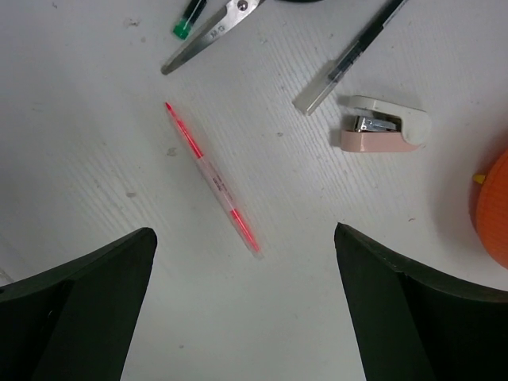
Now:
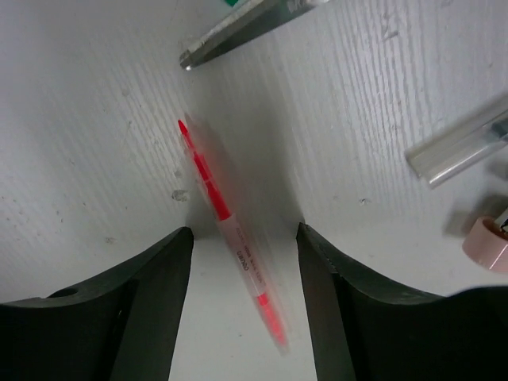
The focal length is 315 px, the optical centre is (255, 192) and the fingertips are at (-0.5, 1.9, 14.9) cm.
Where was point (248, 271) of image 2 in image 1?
[222, 192]
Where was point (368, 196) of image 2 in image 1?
[280, 130]
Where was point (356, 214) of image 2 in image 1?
[277, 144]
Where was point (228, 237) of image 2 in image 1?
[204, 169]
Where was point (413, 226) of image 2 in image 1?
[311, 144]
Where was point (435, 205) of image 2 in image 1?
[319, 129]
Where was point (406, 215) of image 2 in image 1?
[305, 138]
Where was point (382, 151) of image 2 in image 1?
[279, 102]
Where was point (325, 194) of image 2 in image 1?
[257, 134]
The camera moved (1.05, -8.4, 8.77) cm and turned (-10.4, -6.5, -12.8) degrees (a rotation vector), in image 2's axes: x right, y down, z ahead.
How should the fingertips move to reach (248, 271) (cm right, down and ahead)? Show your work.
Same point in image 1: (222, 192)
Lens distortion: small
Without the rotation = (222, 192) rotated by (10.4, 6.5, 12.8) degrees = (265, 131)
Parallax in y = 131 - 271 = -140 px
Pixels from centre = 131 - 192 = -61 px
Depth = (focal length * move down - pixels from centre * move ahead) / parallax = (315 * (-8.4) - (-61) * 8.77) / (-140) = (-2646 - (-534.97)) / (-140) = -2111.03 / (-140) = 15.1 cm
Right of the camera = (x - centre x) * depth / focal length = (248 - 255) * 15.1 / 315 = -0.3 cm
Down from the camera = (y - centre y) * depth / focal length = (271 - 192) * 15.1 / 315 = 3.8 cm
From the fingertips = (right, down, depth) - fingertips = (-0.3, 3.8, 15.1) - (-0.5, 1.9, 14.9) = (0.2, 1.9, 0.2) cm
Between the fingers? maybe
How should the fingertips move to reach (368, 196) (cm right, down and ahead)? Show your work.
Same point in image 1: (280, 130)
Lens distortion: small
Without the rotation = (280, 130) rotated by (10.4, 6.5, 12.8) degrees = (339, 78)
Parallax in y = 78 - 196 = -118 px
Pixels from centre = 78 - 192 = -114 px
Depth = (focal length * move down - pixels from centre * move ahead) / parallax = (315 * (-8.4) - (-114) * 8.77) / (-118) = (-2646 - (-999.78)) / (-118) = -1646.22 / (-118) = 14.0 cm
Right of the camera = (x - centre x) * depth / focal length = (368 - 255) * 14.0 / 315 = 5.0 cm
Down from the camera = (y - centre y) * depth / focal length = (196 - 192) * 14.0 / 315 = 0.2 cm
From the fingertips = (right, down, depth) - fingertips = (5.0, 0.2, 14.0) - (-0.5, 1.9, 14.9) = (5.5, -1.7, -0.9) cm
Between the fingers? no
